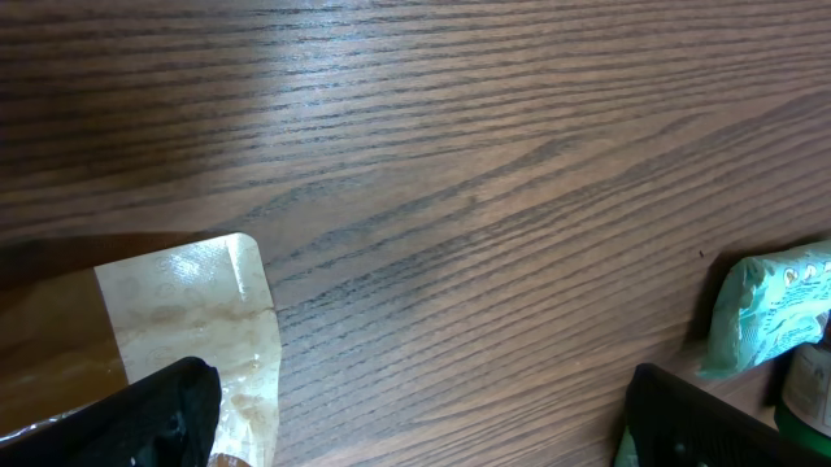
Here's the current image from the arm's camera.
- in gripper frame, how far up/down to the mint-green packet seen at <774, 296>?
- Down by 58 millimeters
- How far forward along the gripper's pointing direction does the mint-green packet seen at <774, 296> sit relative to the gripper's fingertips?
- About 118 millimeters
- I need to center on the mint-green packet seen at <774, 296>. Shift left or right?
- Right
